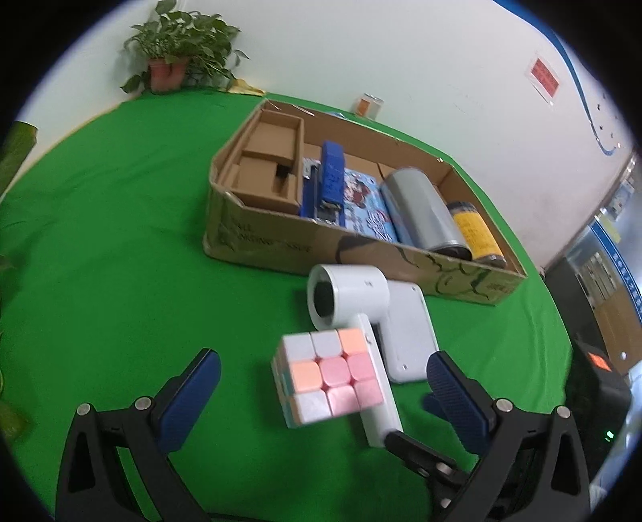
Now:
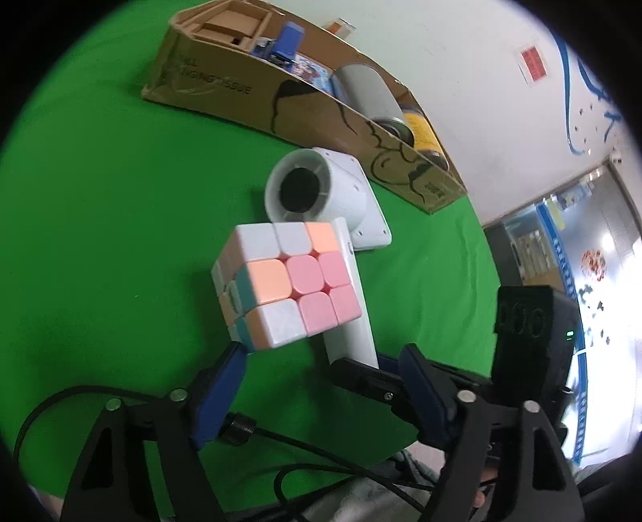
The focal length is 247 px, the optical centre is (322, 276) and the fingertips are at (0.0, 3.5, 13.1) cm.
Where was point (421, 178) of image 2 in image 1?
[483, 282]
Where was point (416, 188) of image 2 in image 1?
[479, 290]
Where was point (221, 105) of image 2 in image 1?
[286, 262]
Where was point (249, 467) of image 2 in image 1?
out of view
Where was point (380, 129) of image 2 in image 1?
[440, 257]
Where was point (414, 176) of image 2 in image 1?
[476, 283]
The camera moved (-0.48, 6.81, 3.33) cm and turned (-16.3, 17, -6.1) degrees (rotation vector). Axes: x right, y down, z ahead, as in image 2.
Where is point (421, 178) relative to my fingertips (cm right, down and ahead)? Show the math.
In image 1: (483, 282)
Lens distortion: too large to triangulate
Estimated depth ≈ 28.6 cm
Right of the camera ≈ 12.9 cm
Down from the camera ≈ -12.7 cm
From the fingertips = (right, down, depth) - fingertips = (12.9, -12.7, 28.6) - (0.0, 3.5, 13.1) = (12.9, -16.2, 15.5) cm
Would the fingertips close on that exact spot? no
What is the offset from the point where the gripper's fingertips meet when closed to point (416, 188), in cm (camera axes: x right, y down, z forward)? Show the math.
In image 1: (479, 290)
Lens distortion: too large to triangulate
Estimated depth ≈ 30.4 cm
Right of the camera ≈ 12.7 cm
Down from the camera ≈ -12.0 cm
From the fingertips = (right, down, depth) - fingertips = (12.7, -12.0, 30.4) - (0.0, 3.5, 13.1) = (12.7, -15.5, 17.3) cm
Would the fingertips close on that exact spot? no
